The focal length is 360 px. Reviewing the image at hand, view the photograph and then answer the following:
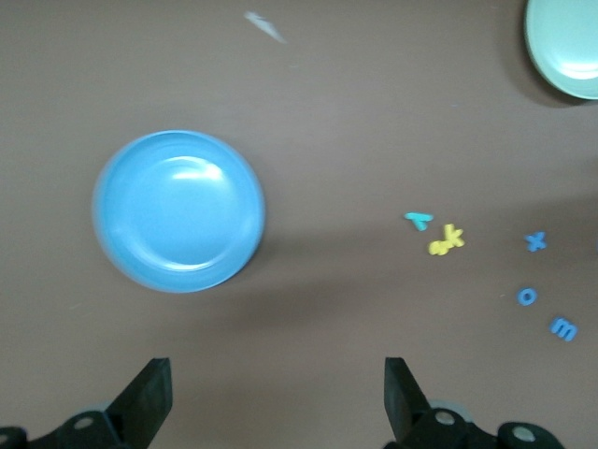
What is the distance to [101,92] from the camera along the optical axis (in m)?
0.434

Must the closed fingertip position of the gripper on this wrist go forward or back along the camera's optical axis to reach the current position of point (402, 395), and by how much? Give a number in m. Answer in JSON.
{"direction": "back", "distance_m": 0.043}

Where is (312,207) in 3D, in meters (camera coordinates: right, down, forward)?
(0.014, -0.028, 0.476)

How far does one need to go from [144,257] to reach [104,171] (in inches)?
4.62

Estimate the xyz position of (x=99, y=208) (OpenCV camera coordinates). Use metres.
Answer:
(-0.241, -0.024, 0.429)

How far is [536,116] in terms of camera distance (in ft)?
1.599

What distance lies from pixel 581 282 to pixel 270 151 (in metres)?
0.490

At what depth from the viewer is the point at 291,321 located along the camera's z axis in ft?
1.621

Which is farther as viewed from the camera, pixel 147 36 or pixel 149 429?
pixel 147 36

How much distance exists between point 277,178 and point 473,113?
10.78 inches

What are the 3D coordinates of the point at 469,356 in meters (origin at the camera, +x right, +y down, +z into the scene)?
(0.245, 0.188, 0.526)

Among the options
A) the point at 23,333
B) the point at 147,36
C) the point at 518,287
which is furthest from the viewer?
the point at 518,287

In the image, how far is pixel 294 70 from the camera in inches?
17.77

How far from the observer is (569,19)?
46.5 centimetres

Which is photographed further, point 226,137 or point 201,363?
point 201,363

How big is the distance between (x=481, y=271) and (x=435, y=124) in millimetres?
216

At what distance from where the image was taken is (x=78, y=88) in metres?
0.431

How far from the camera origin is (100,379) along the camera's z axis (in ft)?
1.573

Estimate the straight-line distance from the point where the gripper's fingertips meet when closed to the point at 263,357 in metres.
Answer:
0.355

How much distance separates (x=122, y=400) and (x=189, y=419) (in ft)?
1.464

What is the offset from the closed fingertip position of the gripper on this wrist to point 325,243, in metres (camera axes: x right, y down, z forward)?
(0.042, -0.042, 0.320)

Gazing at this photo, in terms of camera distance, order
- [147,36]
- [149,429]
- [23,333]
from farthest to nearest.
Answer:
[23,333], [147,36], [149,429]

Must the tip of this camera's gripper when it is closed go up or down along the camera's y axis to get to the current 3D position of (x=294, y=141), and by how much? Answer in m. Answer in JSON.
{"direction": "up", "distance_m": 0.173}

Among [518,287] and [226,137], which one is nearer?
[226,137]

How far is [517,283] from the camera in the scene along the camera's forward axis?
1.704ft

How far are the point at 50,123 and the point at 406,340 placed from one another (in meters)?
0.542

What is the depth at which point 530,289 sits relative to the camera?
520mm
